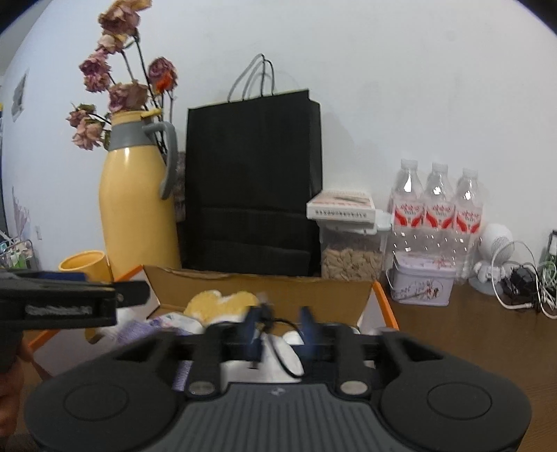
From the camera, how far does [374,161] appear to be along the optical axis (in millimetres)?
445

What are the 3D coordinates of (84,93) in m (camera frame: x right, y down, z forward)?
(-0.714, -0.578, 0.611)

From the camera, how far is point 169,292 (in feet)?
1.140

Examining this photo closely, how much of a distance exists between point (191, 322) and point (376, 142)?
1.411 ft

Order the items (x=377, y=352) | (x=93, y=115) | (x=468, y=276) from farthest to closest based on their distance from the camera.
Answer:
(x=93, y=115) > (x=468, y=276) > (x=377, y=352)

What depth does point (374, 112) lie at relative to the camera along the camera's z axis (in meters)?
0.413

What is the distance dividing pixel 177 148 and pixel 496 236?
56.4 centimetres

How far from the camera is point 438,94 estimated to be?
355mm

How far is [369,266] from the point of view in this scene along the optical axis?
0.377 m

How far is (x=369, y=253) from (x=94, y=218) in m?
0.904

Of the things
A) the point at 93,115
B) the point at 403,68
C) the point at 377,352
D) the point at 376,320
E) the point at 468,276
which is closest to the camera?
the point at 377,352

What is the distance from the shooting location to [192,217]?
481mm

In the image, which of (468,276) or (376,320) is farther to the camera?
(468,276)

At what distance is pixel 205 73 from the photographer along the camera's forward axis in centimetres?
47.8

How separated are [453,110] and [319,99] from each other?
267mm

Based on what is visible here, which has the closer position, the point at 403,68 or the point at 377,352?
the point at 377,352

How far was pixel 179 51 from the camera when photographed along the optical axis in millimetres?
474

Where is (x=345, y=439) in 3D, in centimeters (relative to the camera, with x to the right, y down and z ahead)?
(1.3, 3.6, 3.9)

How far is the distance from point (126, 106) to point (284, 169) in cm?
31.7

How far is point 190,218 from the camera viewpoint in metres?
0.483

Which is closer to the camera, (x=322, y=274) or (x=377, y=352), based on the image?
(x=377, y=352)

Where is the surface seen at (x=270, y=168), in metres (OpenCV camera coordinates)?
(-0.014, -0.133, 0.401)

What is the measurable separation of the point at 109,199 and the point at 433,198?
0.548m
